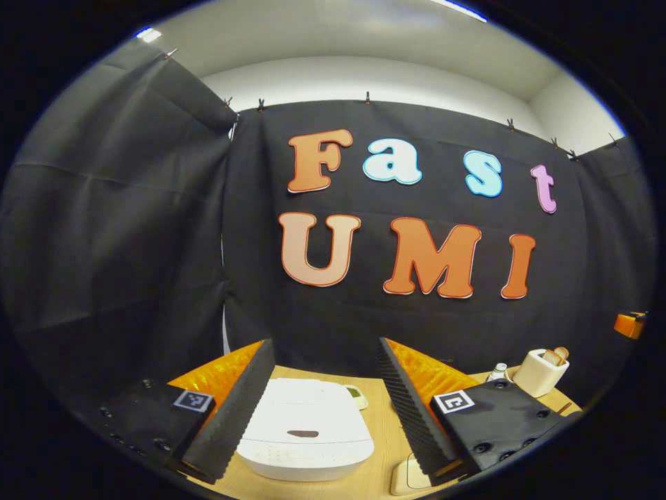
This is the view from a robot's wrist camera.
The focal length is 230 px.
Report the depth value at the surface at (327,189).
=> About 845 millimeters.
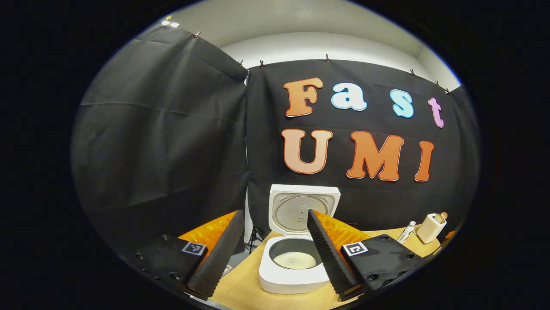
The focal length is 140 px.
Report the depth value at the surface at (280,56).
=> About 897 millimeters.
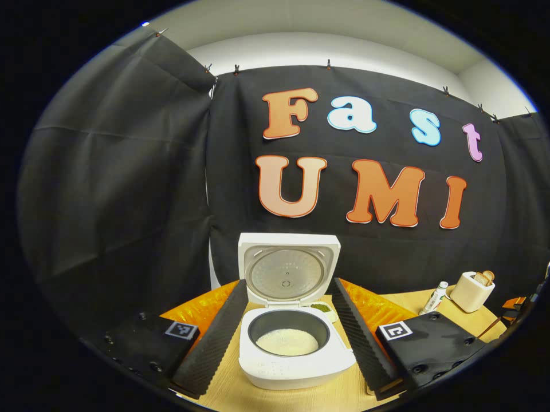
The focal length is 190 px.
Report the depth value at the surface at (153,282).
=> About 559 millimeters.
